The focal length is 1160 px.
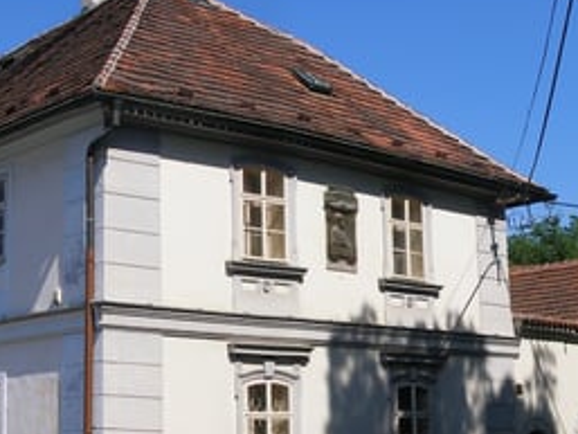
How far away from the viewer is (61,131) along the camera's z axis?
1609 cm

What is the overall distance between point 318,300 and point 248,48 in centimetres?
488

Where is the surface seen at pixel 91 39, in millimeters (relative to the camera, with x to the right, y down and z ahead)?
(-3187, -2856, 18717)

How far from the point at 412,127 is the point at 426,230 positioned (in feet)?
7.87

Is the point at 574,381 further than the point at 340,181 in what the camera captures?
Yes

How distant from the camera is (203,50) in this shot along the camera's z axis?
18.3 meters

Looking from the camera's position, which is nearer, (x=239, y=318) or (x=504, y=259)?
(x=239, y=318)

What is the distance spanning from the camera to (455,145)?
2139 cm

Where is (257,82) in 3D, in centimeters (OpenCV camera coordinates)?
(-50, -212, 1832)

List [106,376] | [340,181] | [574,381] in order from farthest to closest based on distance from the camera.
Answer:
[574,381], [340,181], [106,376]

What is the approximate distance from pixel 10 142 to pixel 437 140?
25.9ft

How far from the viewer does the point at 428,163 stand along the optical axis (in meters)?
19.0

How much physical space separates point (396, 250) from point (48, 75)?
6265mm

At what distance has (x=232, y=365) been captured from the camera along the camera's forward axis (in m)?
16.2

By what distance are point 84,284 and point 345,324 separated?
445 centimetres

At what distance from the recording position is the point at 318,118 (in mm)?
18204

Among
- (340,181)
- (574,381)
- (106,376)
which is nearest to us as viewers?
(106,376)

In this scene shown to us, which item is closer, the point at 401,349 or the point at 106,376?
the point at 106,376

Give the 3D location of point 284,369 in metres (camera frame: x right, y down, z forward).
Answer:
(-0.07, 2.24, 16.82)

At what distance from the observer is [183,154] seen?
53.4 ft

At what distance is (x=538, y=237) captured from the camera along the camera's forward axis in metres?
73.5

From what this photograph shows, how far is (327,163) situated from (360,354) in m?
3.03

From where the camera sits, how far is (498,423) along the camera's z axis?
20169 millimetres
